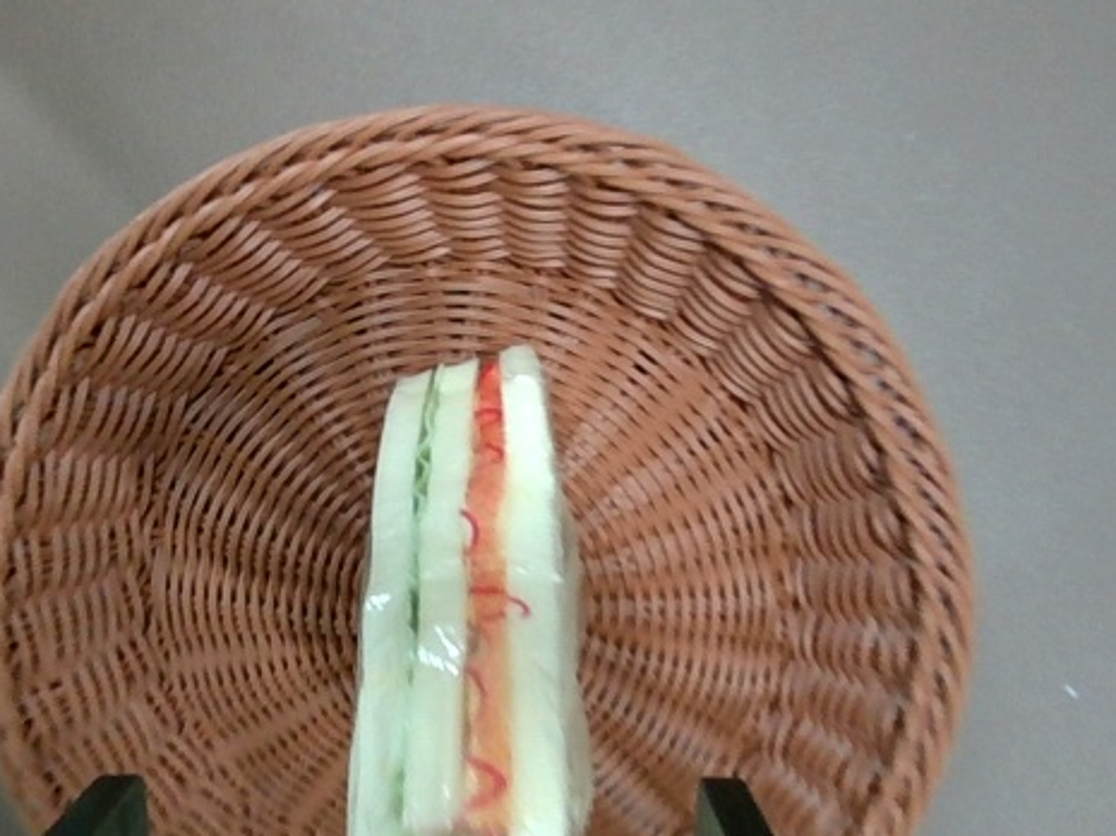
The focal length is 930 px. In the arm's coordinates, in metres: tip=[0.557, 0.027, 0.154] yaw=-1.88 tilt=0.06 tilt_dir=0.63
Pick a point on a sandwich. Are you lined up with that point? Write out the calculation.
Sandwich: pixel (462, 652)
Going straight down, the gripper lands at: (455, 690)
Error right in the image ≈ 0.001 m
Error up in the image ≈ 0.007 m
Image right, in the arm's axes = (cos(yaw), sin(yaw)) = (cos(-1.88), sin(-1.88)) = (-0.304, -0.953)
Image up, in the arm's axes = (-sin(yaw), cos(yaw)) = (0.953, -0.304)
Move = error right × image right + error up × image up = 0.001 × (-0.304, -0.953) + 0.007 × (0.953, -0.304) = (0.006, -0.003) m
New position = tip + move = (0.557, 0.027) + (0.006, -0.003) = (0.563, 0.024) m
Length of the move = √(0.006² + (-0.003)²) = 0.007 m
Lined up (within 0.02 m)? 0.007 < 0.02, so yes
